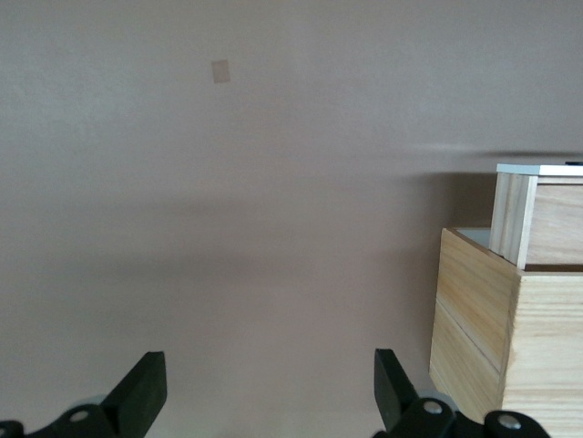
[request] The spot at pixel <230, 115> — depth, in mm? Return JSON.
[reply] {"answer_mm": 505}
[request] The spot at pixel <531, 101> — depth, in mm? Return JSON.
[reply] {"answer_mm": 488}
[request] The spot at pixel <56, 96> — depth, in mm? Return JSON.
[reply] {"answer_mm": 506}
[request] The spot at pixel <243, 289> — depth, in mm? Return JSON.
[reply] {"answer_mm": 567}
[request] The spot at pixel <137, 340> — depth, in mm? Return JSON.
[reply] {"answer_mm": 593}
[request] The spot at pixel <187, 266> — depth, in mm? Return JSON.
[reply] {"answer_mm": 562}
